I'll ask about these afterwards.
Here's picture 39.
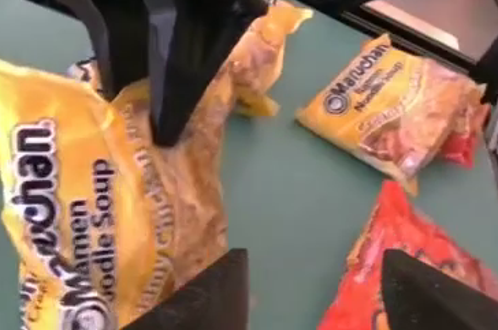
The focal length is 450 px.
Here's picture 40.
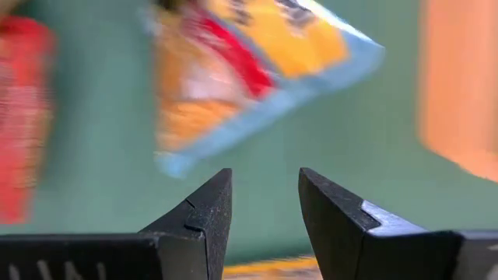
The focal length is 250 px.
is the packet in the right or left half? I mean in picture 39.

left

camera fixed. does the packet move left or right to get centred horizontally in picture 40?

right

